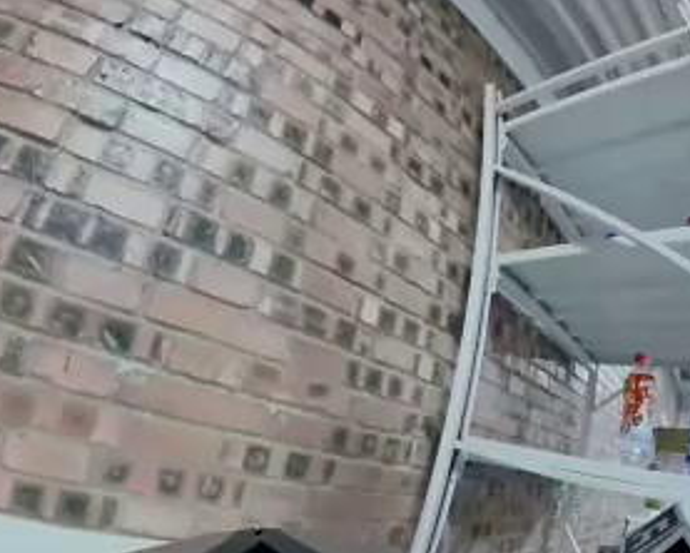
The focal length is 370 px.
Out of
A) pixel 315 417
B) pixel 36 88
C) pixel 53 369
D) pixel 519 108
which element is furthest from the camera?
pixel 519 108

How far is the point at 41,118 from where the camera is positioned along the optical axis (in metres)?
0.400

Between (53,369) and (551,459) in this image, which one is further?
(551,459)

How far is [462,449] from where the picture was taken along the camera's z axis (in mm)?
735

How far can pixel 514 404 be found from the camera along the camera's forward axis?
105.9 centimetres

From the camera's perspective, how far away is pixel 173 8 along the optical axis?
554mm

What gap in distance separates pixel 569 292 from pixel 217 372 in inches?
34.80

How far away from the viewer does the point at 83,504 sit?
35.6 centimetres

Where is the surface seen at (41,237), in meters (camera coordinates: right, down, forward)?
(-0.380, -0.062, 0.383)

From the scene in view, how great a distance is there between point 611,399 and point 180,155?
6.226 feet

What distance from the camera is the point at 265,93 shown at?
64.3 centimetres

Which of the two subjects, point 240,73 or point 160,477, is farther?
point 240,73

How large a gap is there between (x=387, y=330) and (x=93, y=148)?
59.5 cm

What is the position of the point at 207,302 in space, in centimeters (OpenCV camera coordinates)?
(-19.7, 3.6, 51.9)

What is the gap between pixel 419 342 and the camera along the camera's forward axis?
2.619 ft

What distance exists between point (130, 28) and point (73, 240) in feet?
1.223

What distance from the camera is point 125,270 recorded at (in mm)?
449

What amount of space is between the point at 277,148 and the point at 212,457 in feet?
1.705

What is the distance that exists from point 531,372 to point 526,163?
633 mm

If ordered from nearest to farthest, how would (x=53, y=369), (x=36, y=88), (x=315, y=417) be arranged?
(x=53, y=369) → (x=36, y=88) → (x=315, y=417)

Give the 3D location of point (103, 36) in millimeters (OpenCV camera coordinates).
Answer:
(-353, -394, 470)

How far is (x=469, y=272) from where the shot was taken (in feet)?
3.113

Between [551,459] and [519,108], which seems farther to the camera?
[519,108]
